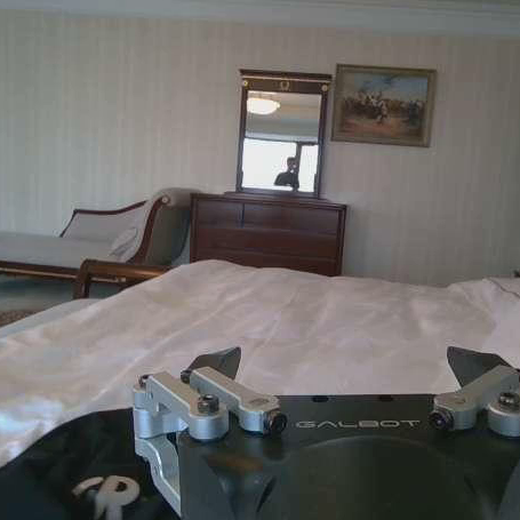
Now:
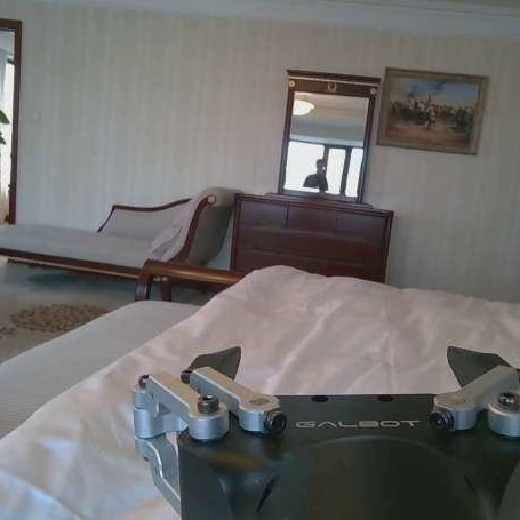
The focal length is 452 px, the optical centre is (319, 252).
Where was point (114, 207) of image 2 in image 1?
[76, 211]
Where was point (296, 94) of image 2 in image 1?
[250, 93]
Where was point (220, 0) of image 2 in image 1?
[170, 3]
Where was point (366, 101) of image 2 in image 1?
[319, 97]
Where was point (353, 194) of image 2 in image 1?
[310, 190]
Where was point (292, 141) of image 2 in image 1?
[247, 139]
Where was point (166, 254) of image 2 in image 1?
[124, 255]
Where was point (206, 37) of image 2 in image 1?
[159, 39]
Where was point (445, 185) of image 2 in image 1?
[399, 178]
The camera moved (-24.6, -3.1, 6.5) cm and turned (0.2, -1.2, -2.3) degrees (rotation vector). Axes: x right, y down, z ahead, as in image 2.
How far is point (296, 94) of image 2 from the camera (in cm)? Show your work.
In image 1: (250, 93)
Lens distortion: small
With the camera's turn undone = (250, 93) rotated by (-0.2, 1.2, 2.3) degrees = (266, 93)
Parallax in x = 266 - 296 = -30 px
Pixels from centre = 266 - 319 = -53 px
Depth = (focal length * move right - pixels from centre * move ahead) / parallax = (452 * (-24.6) - (-53) * 6.5) / (-30) = (-11119.2 - (-344.5)) / (-30) = -10774.7 / (-30) = 359.2 cm
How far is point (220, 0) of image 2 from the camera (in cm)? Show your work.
In image 1: (170, 3)
Lens distortion: small
With the camera's turn undone = (170, 3) rotated by (-0.2, 1.2, 2.3) degrees = (191, 1)
Parallax in x = 191 - 220 = -29 px
Pixels from centre = 191 - 319 = -128 px
Depth = (focal length * move right - pixels from centre * move ahead) / parallax = (452 * (-24.6) - (-128) * 6.5) / (-29) = (-11119.2 - (-832)) / (-29) = -10287.2 / (-29) = 354.7 cm
